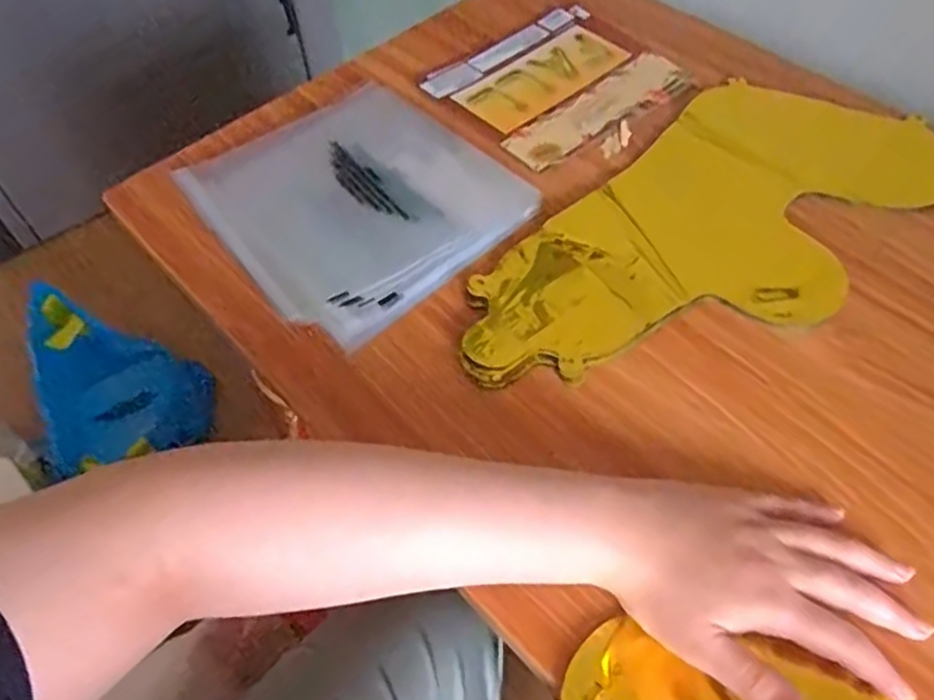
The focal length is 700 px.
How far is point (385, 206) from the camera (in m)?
0.548
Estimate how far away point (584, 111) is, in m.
0.607
